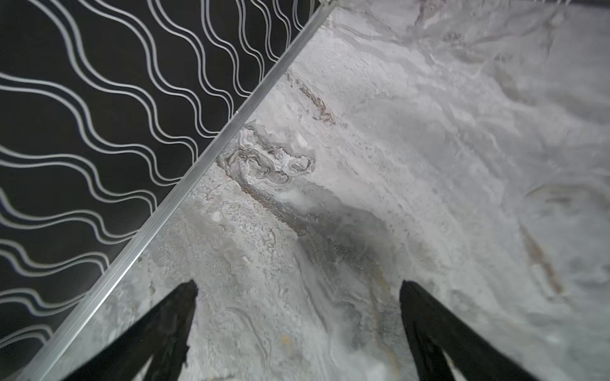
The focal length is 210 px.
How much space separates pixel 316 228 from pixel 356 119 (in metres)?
0.12

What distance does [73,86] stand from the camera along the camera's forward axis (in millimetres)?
175

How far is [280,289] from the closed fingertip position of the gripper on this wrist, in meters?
0.09

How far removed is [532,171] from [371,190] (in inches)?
5.12

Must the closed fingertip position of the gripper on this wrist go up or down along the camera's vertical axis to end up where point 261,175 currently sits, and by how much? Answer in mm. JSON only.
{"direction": "up", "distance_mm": 54}

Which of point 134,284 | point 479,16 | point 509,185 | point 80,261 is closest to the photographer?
point 509,185

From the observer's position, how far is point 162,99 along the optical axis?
23.7 cm

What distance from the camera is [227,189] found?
227 mm

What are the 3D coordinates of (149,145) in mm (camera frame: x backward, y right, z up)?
(-245, -172, 35)

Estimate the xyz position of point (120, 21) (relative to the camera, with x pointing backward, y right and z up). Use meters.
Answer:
(-0.183, -0.154, 0.126)

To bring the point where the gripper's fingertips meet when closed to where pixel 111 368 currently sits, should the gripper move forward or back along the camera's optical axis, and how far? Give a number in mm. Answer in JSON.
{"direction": "back", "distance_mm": 37}

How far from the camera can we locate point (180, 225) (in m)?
0.22

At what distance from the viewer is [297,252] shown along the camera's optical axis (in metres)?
0.19

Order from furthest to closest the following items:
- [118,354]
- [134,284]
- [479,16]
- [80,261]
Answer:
[479,16] > [80,261] > [134,284] > [118,354]

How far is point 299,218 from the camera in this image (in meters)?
0.20

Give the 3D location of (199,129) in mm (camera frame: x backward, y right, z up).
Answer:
(-291, -136, 62)

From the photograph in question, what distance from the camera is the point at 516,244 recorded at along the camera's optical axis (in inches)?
6.27

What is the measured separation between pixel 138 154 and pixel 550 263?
37.7 centimetres

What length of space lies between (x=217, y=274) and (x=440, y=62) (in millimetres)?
317

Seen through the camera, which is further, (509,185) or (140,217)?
(140,217)

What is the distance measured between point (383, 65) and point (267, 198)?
20.2 cm

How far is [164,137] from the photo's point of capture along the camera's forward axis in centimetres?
25.6

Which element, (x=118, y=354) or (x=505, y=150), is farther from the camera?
(x=505, y=150)

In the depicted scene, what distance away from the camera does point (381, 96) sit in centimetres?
23.9

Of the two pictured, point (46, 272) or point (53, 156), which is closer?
point (53, 156)

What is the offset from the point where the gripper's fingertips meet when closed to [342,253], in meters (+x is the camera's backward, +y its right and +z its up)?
(-0.085, 0.037, -0.008)
